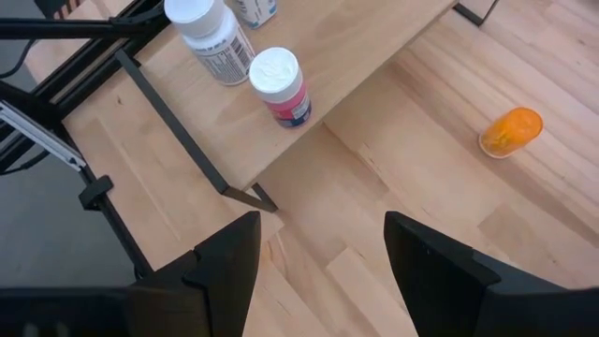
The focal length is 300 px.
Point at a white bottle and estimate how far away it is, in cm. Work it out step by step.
Pixel: (202, 18)
Edge pixels: (191, 50), (236, 18)
Apparent size = sqrt((236 - 191)**2 + (50 - 18)**2) = 55 px
True size ~ 4.7 cm
Depth = focal length * true size / apparent size = 300 * 4.7 / 55 = 25.6 cm
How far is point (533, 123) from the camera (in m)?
0.328
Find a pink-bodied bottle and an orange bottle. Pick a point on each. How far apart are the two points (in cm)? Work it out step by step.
Pink-bodied bottle: pixel (275, 71), depth ~ 22.6 cm
Orange bottle: pixel (517, 127), depth ~ 33.2 cm
Offset in the image plane ~ 26.0 cm
Depth offset = 33.2 - 22.6 = 10.6 cm
Total distance = sqrt(offset in the image plane**2 + depth offset**2) = sqrt(26.0**2 + 10.6**2) = 28.1 cm
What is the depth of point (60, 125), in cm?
53.8
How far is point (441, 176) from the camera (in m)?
0.402
